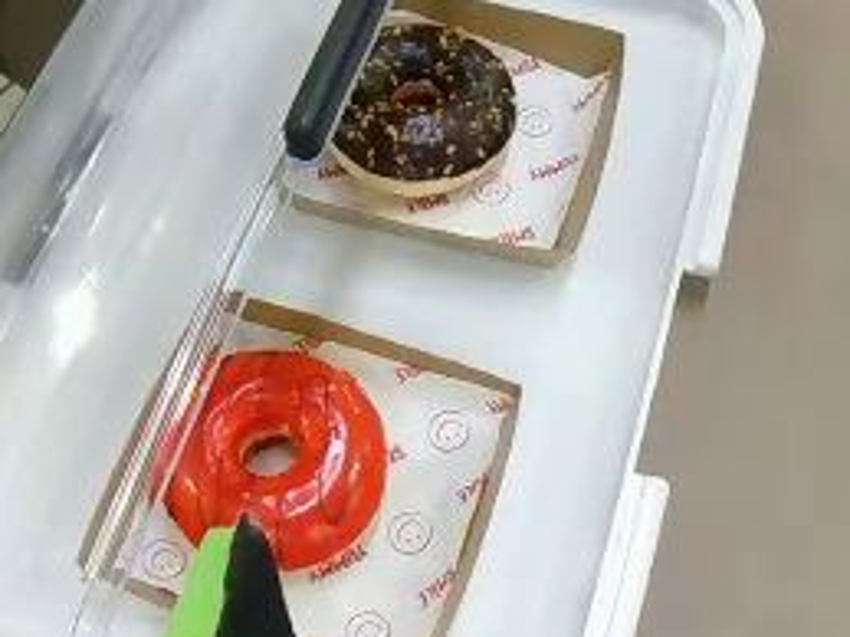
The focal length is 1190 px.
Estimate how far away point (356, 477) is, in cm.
45.4
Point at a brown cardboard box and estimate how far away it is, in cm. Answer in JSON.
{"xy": [589, 50], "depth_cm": 59.9}
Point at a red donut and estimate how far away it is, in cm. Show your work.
Location: (277, 395)
Endpoints: (195, 432), (383, 488)
Span in pixels = √((383 − 195)² + (488 − 432)²) = 196 px
True span ≈ 7.8 cm
Distance from the camera = focal length × true span / span in pixels = 1190 × 7.8 / 196 = 47.4 cm
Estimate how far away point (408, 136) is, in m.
0.546
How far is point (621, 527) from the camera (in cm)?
46.3
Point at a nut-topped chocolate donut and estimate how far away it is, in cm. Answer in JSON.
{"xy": [428, 109], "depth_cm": 55.7}
